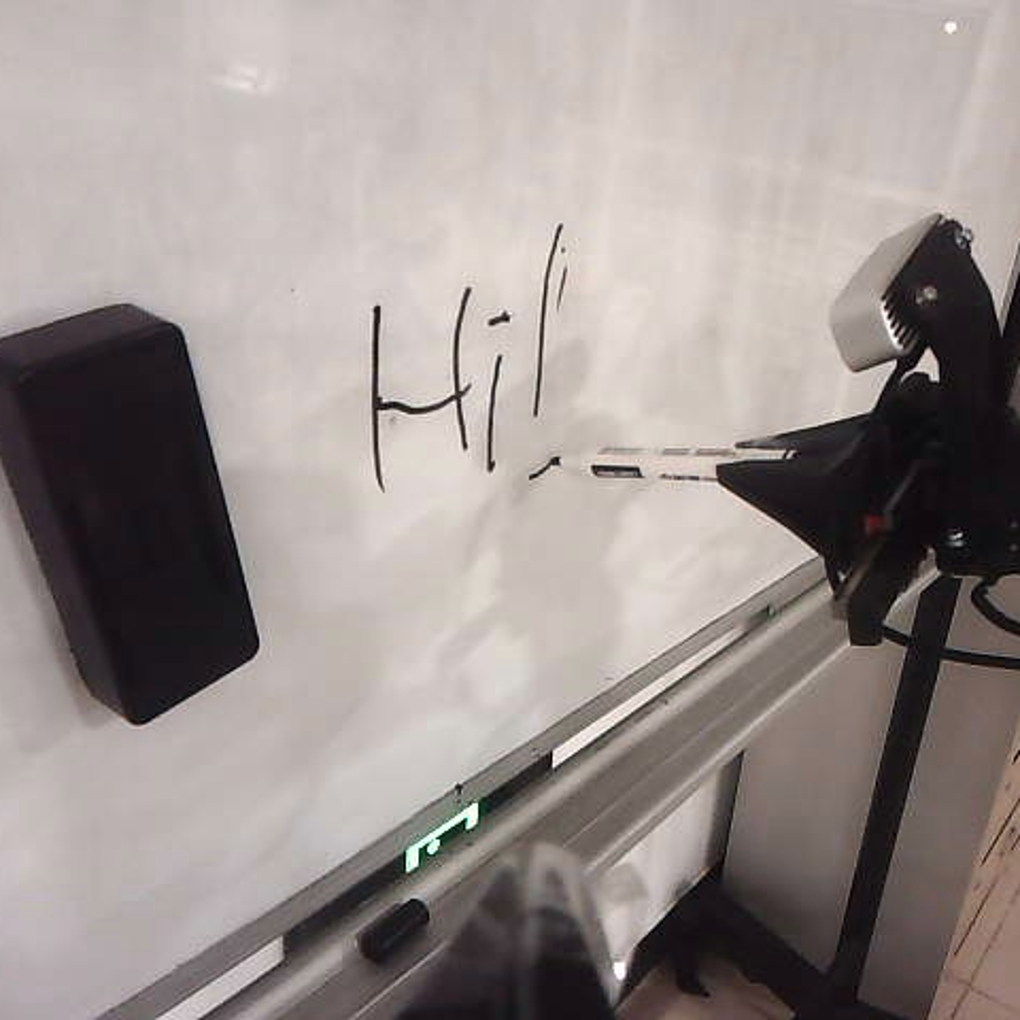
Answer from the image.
Operator: Where along the depth axis is the black eraser block seen at column 90, row 402, counting from the camera? (in inches)
Robot: 10.3in
Operator: Where along the depth axis is the marker seen at column 613, row 462, counting from the camera? (in inches)
Robot: 18.1in
Operator: The marker seen at column 613, row 462 from the black eraser block seen at column 90, row 402, distance? (in inches)
Robot: 9.5in
Operator: How long is the black eraser block seen at column 90, row 402 in reality? (in inches)
Robot: 4.9in
